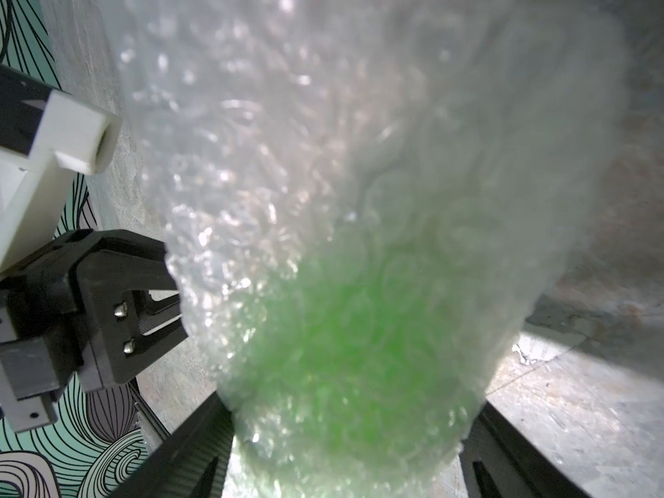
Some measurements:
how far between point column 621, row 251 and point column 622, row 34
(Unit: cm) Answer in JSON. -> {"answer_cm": 5.5}
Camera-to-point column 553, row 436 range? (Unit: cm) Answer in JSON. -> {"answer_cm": 10.4}
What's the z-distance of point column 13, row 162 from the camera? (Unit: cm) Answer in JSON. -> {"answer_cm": 12.4}
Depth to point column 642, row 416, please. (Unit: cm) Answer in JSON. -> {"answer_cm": 8.6}
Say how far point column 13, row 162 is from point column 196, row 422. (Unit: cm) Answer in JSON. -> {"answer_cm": 13.6}
